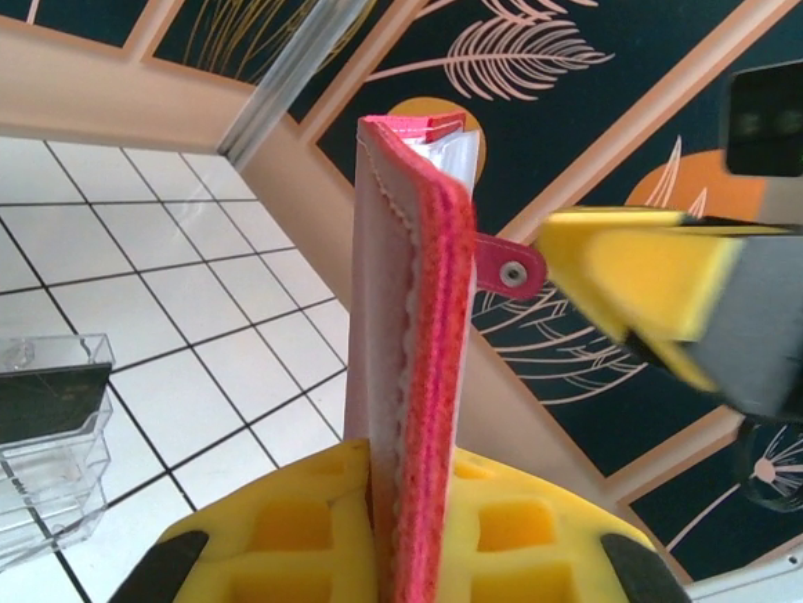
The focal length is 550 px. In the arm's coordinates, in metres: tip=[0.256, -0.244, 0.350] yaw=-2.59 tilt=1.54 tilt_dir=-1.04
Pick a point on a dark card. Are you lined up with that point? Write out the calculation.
Dark card: pixel (29, 410)
Going straight down, the gripper lands: below the picture
Gap right in the picture ~ -0.069 m
Gap up in the picture ~ 0.181 m
Picture right, in the arm's axes = (cos(yaw), sin(yaw)) = (cos(-2.59), sin(-2.59)) = (-0.852, -0.524)
Picture up, in the arm's axes = (-sin(yaw), cos(yaw)) = (0.524, -0.852)
Move = gap right * picture right + gap up * picture up = -0.069 * (-0.852, -0.524) + 0.181 * (0.524, -0.852) = (0.154, -0.118) m
Target = tip + move = (0.256, -0.244) + (0.154, -0.118) = (0.410, -0.362) m
Distance to move = sqrt(0.154**2 + (-0.118)**2) = 0.194 m
Lined up (within 0.02 m)? 0.194 >= 0.02, so no
